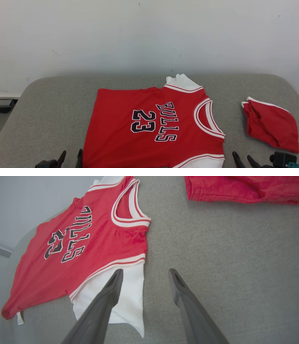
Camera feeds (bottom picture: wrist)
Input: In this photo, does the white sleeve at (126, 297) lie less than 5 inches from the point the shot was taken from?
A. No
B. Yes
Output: A
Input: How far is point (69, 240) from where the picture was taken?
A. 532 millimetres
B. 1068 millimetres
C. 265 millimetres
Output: C
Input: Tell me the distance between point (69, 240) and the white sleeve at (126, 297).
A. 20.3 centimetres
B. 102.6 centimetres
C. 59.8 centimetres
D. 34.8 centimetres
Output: A
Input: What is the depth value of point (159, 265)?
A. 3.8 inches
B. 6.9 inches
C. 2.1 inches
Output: B
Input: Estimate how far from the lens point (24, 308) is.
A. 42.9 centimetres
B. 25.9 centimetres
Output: B
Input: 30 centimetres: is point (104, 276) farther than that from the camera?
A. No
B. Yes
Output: A
